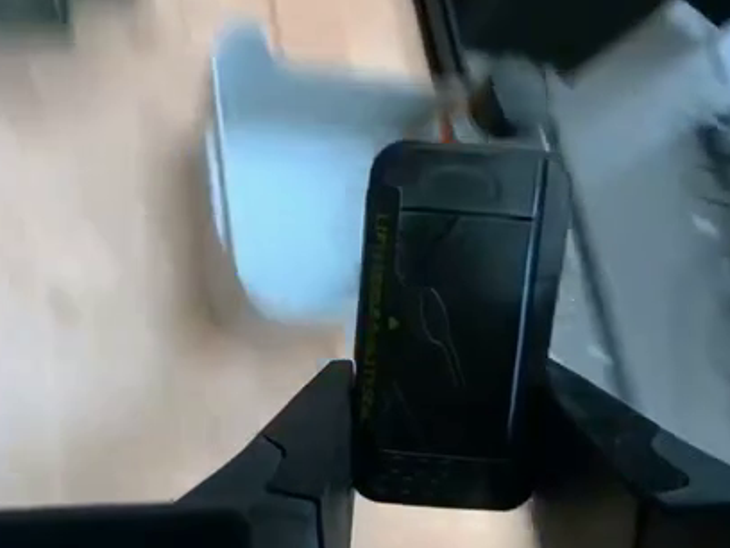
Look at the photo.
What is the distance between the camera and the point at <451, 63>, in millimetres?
413 millimetres

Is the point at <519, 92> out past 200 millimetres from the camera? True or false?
true

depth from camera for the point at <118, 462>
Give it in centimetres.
26.6 centimetres

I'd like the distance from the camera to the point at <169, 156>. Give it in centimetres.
31.6 centimetres

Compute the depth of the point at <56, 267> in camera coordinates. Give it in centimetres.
27.6 centimetres

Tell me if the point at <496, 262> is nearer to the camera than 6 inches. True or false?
true

